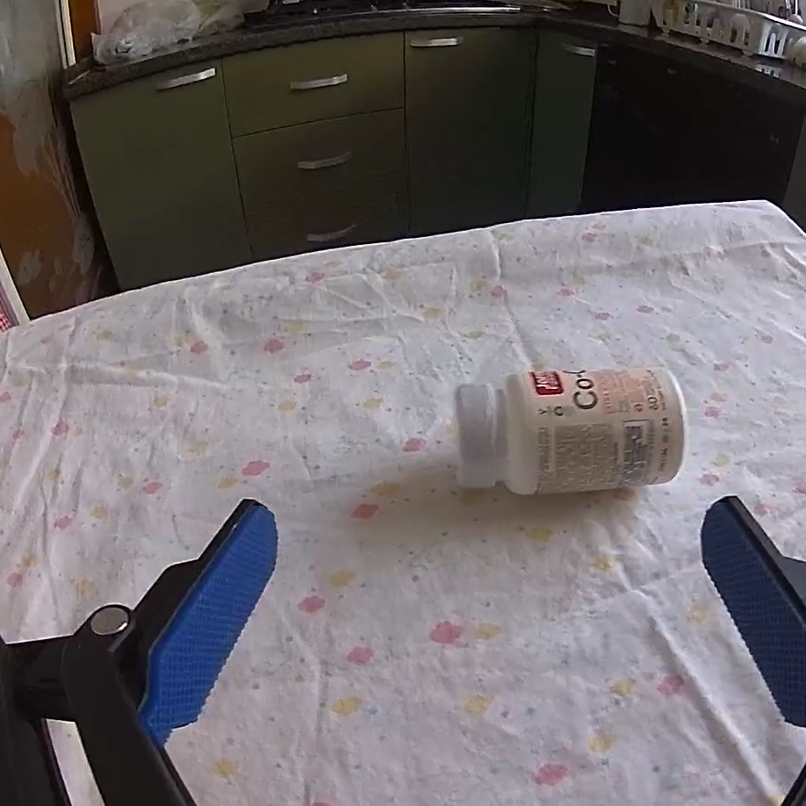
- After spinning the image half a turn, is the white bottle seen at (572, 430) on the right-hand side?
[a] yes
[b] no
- b
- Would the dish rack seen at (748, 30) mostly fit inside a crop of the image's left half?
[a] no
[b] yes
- a
